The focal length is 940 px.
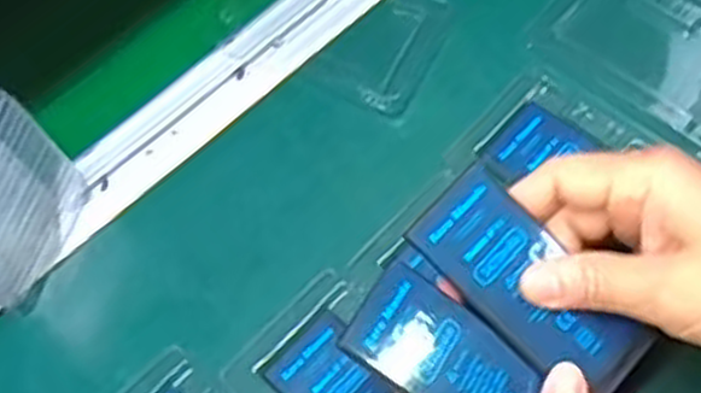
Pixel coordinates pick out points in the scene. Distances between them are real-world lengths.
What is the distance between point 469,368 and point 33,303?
22.4 cm

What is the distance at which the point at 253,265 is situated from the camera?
0.451 m

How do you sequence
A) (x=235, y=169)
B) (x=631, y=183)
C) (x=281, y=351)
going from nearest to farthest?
(x=631, y=183), (x=281, y=351), (x=235, y=169)

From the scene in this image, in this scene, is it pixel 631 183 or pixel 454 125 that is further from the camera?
pixel 454 125

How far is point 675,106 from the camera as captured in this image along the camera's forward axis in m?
0.469

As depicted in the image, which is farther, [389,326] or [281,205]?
[281,205]

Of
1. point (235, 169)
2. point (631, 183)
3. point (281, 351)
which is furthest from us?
point (235, 169)

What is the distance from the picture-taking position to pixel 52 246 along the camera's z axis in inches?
18.68

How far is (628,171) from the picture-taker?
34.6 cm

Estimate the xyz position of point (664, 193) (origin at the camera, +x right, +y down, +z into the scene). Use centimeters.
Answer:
(11.5, -0.1, 33.7)

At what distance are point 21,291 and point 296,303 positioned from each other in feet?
0.437

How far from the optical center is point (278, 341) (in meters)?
0.432

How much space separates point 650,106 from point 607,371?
6.60 inches

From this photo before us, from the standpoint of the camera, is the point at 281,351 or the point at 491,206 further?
the point at 281,351

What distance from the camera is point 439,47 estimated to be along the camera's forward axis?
0.498m

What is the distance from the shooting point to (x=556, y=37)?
493 millimetres

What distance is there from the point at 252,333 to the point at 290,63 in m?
0.155

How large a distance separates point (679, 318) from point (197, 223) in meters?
0.238

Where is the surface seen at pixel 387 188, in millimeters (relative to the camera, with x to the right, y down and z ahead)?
(19, -4, 466)

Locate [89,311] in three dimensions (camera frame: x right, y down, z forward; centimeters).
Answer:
(-12.5, 5.5, 45.6)

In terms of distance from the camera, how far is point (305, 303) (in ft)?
1.443

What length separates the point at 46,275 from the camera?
1.523 feet

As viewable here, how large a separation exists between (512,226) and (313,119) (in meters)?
0.155
